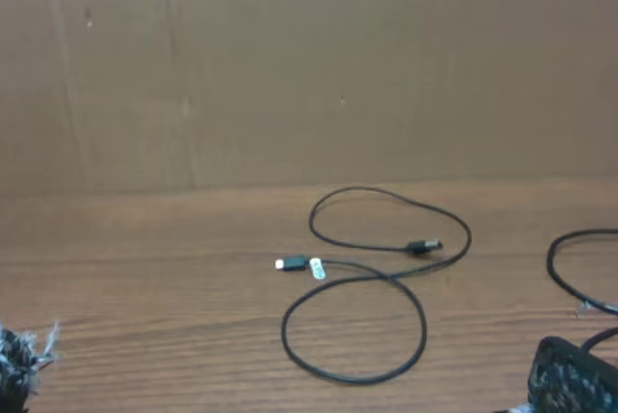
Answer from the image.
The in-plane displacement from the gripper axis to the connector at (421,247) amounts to 125 mm right and 190 mm down.
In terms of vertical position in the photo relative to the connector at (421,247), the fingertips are further down.
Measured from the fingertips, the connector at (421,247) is 407 mm away.
